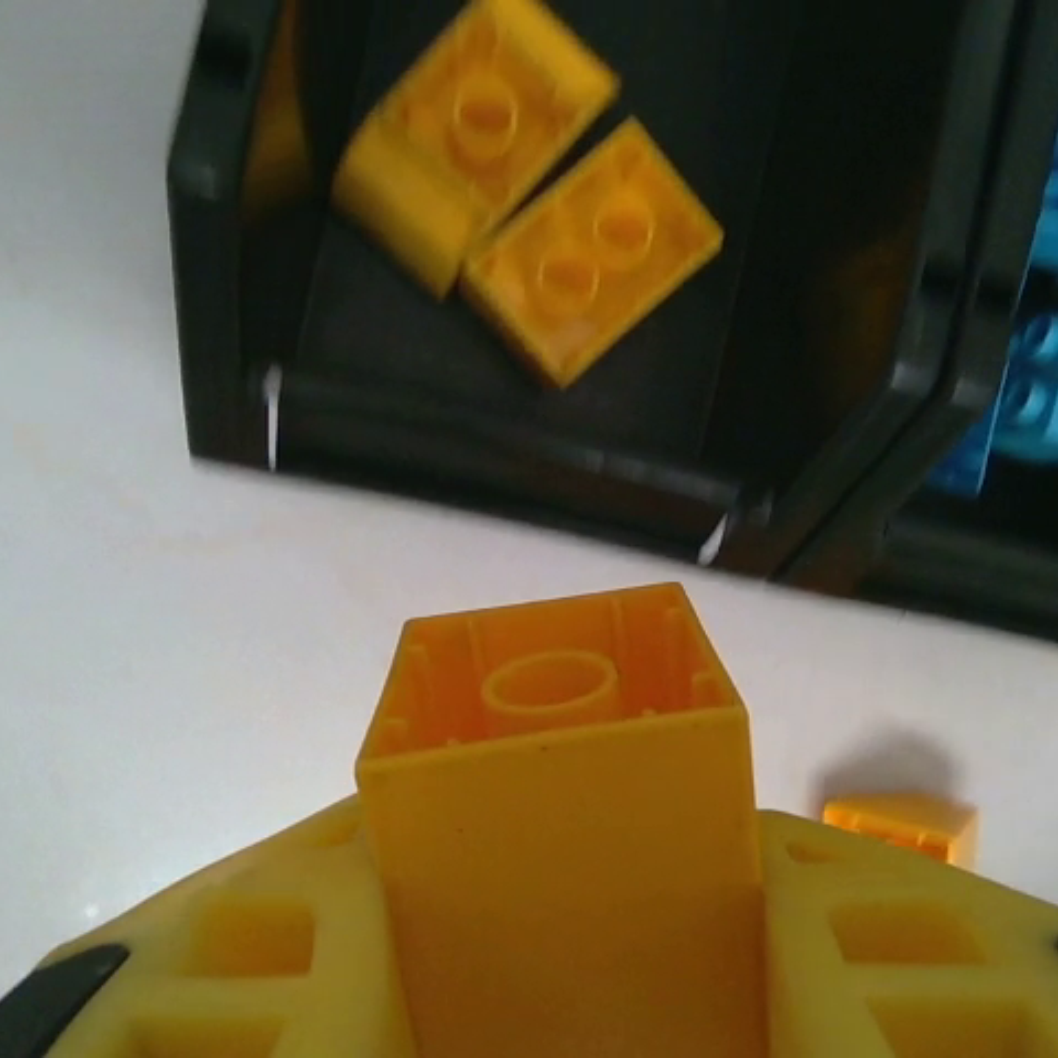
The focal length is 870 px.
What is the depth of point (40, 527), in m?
0.186
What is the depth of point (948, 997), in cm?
5.6
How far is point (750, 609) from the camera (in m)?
0.221
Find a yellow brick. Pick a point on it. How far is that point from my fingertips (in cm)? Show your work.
Where the fingertips would meet: at (593, 850), depth ≈ 9.4 cm
Yellow brick: at (618, 232), depth ≈ 18.6 cm
Forward = object depth − fingertip depth = 18.6 − 9.4 = 9.2 cm
Right of the fingertips ≈ 0.7 cm
Down from the fingertips ≈ -9.8 cm
Straight-line distance = √(forward² + right² + down²) = √(9.2² + 0.7² + (-9.8)²) = 13.5 cm
